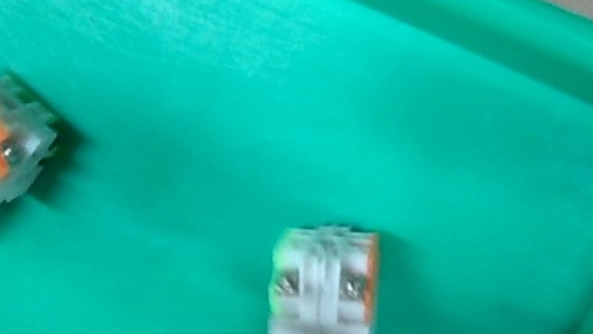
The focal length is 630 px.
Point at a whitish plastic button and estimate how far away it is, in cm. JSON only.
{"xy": [323, 323], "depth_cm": 19.3}
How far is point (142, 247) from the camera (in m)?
0.233
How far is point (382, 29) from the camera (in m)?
0.200
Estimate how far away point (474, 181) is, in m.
0.208
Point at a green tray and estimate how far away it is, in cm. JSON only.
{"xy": [492, 149], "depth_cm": 20.4}
